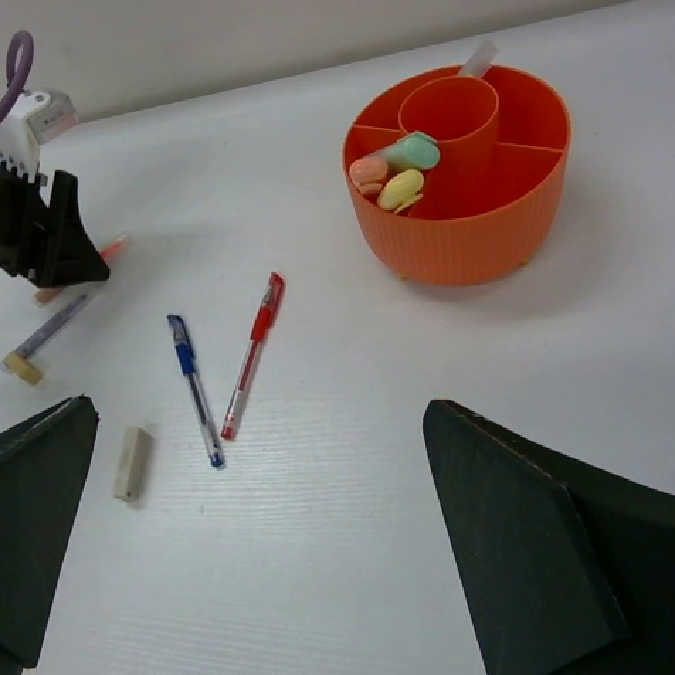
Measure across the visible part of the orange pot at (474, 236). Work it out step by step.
Physical span ~ 14.0 cm
Edges: (354, 205), (569, 145)
Apparent span = sqrt((569 - 354)**2 + (205 - 145)**2) = 223 px
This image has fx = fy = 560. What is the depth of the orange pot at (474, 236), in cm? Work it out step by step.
Depth = focal length * physical span / apparent span = 560 * 14.0 / 223 = 35.2 cm
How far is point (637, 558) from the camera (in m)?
0.064
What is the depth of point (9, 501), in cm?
10.1
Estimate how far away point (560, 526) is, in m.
0.081
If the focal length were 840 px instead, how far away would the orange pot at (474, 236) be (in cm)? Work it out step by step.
Depth = focal length * physical span / apparent span = 840 * 14.0 / 223 = 52.7 cm
